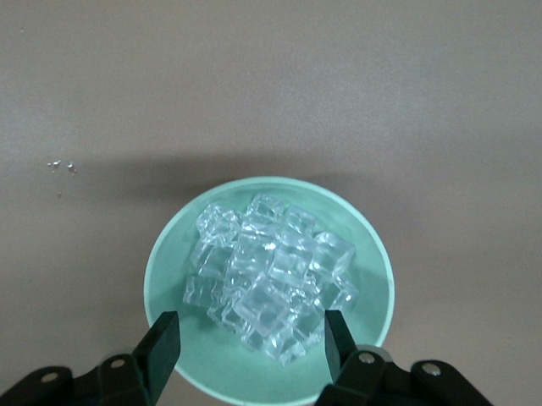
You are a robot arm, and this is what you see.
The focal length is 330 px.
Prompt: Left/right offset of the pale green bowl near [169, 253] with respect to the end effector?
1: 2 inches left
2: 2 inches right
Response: 1

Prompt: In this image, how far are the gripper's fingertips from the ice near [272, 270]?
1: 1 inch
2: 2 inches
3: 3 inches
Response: 2

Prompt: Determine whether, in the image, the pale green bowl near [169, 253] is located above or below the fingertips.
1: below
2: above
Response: 2

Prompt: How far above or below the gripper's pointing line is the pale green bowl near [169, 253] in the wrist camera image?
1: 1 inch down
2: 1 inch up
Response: 2

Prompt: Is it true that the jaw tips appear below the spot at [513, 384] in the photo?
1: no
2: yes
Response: 1

